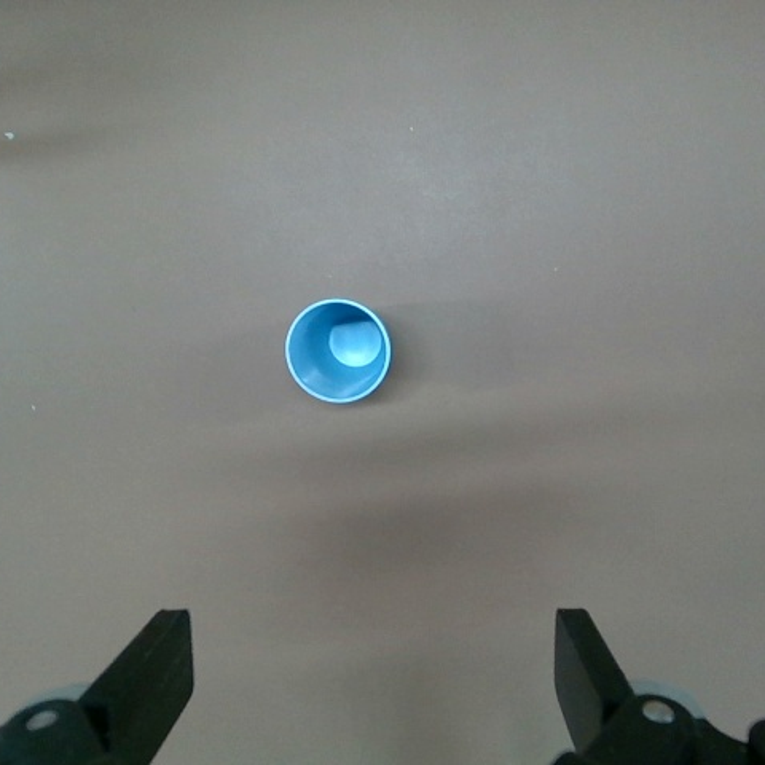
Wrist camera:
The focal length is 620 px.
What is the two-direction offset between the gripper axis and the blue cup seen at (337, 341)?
Left 0.061 metres, then up 0.070 metres.
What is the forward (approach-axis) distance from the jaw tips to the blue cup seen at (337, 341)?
0.410 metres.
